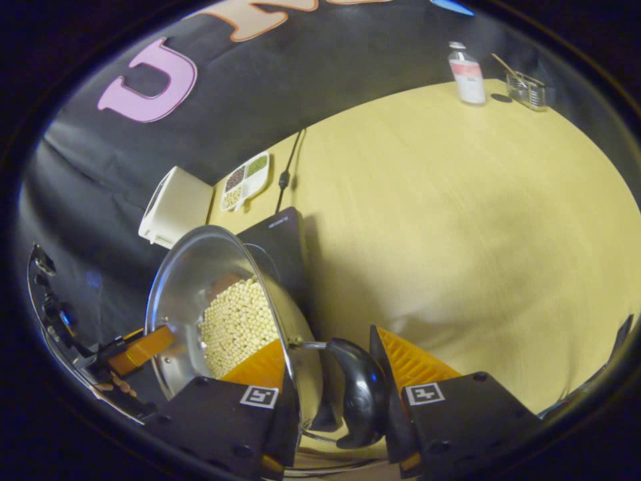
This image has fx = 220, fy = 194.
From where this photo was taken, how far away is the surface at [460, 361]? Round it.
17 centimetres.
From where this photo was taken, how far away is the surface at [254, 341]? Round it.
21 centimetres.
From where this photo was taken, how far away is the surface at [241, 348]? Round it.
22 centimetres.
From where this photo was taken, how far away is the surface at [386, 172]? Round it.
32 centimetres.
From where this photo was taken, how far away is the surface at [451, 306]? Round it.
20 centimetres.
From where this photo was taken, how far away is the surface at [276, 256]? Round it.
29 centimetres.
